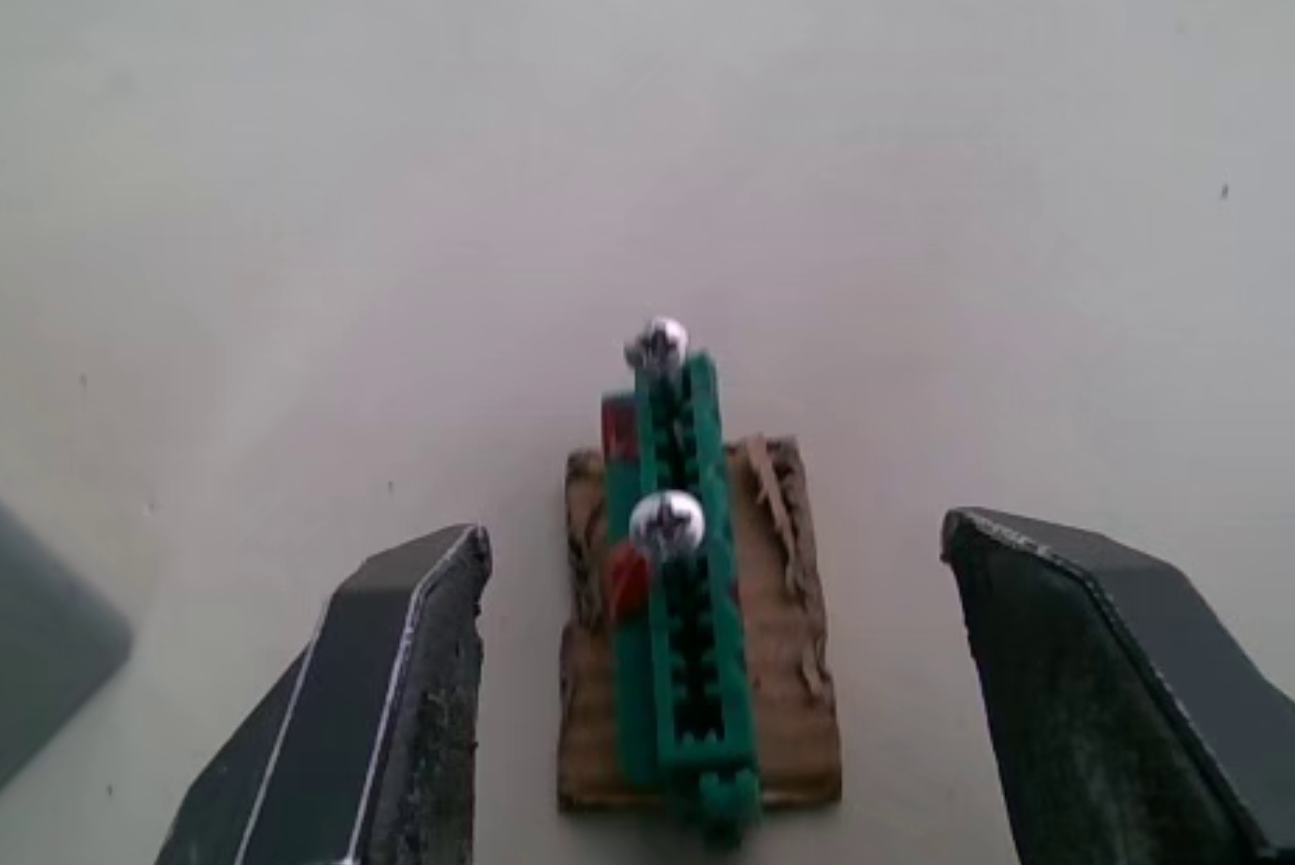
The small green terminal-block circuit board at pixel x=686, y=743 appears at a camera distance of 10.3 cm.
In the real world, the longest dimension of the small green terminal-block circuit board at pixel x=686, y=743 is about 4.8 cm.
